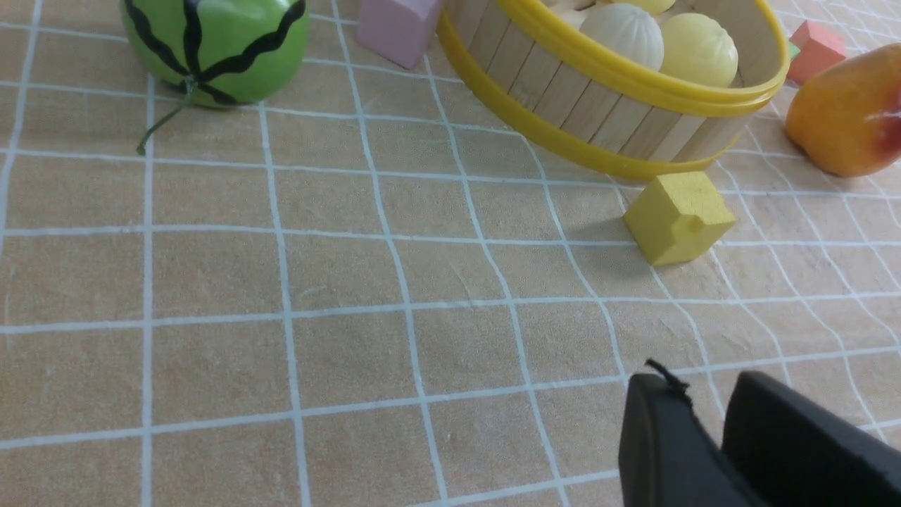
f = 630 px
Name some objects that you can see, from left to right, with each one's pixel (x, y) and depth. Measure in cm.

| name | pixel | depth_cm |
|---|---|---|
| green striped watermelon | [220, 53] | 25.6 |
| pink cube | [400, 32] | 35.3 |
| yellow-rimmed wooden basket | [592, 106] | 34.4 |
| yellow cube | [676, 217] | 32.5 |
| red cube | [821, 48] | 50.9 |
| orange yellow fruit | [846, 118] | 42.5 |

